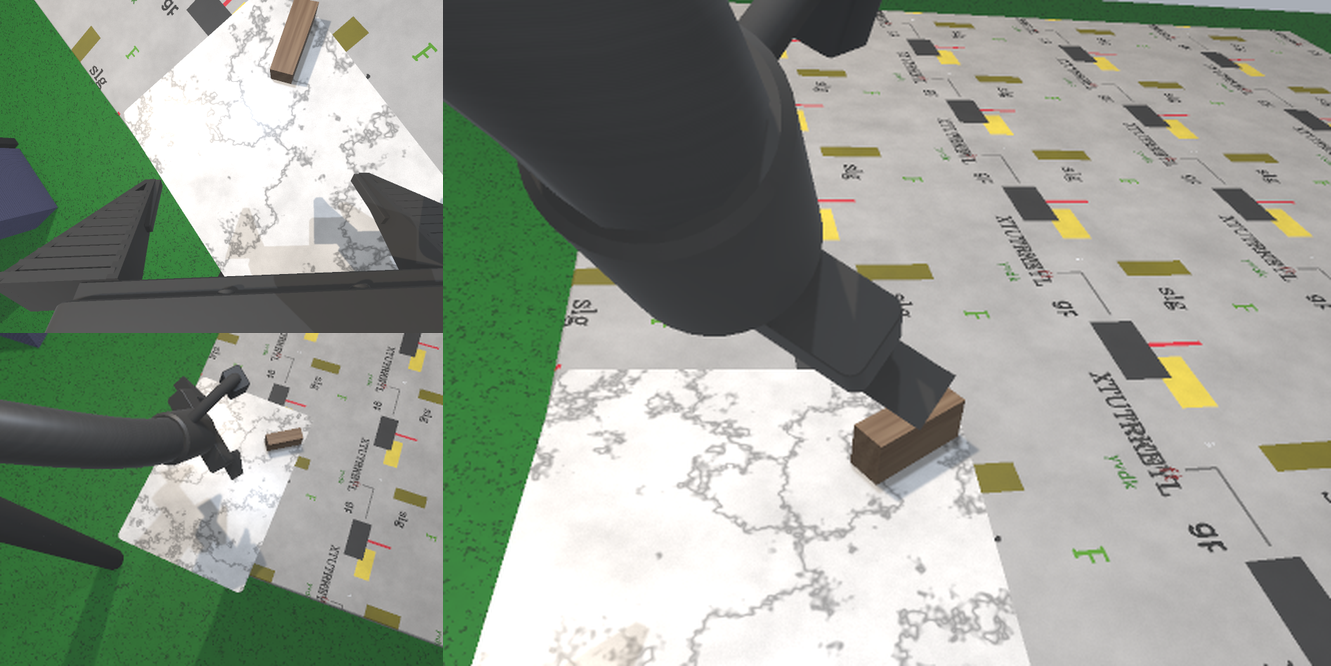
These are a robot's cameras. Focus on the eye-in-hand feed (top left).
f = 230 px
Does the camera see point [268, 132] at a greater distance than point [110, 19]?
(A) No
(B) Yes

A

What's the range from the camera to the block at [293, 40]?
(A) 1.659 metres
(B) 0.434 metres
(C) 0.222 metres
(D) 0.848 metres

C

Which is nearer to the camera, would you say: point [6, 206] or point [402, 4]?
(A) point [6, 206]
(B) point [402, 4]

B

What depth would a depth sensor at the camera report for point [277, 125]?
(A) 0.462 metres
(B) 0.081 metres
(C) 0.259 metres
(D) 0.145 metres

C

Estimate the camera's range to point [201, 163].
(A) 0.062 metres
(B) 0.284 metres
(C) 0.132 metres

B

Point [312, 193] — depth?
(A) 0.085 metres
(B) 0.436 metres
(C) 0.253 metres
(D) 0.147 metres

C

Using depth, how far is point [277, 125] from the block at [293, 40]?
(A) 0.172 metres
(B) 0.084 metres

B

